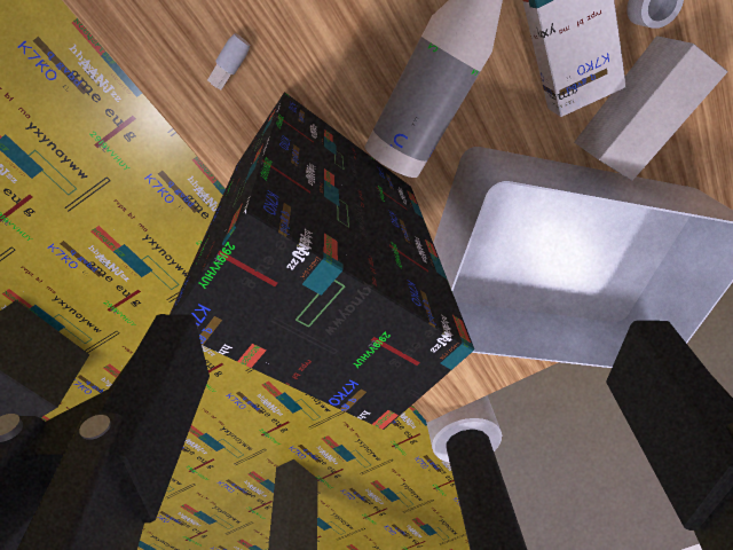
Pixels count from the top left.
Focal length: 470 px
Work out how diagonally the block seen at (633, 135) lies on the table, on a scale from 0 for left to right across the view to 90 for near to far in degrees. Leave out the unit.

61

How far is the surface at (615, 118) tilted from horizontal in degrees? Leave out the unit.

90

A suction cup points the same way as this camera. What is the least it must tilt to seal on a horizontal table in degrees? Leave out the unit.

33

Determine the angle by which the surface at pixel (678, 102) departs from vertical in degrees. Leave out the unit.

90

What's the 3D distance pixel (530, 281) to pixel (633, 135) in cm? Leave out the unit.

17

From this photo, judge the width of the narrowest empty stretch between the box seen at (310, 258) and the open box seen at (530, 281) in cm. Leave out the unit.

4

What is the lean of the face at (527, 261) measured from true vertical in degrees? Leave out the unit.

90

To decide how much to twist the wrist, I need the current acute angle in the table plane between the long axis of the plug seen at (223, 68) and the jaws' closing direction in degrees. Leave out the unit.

51

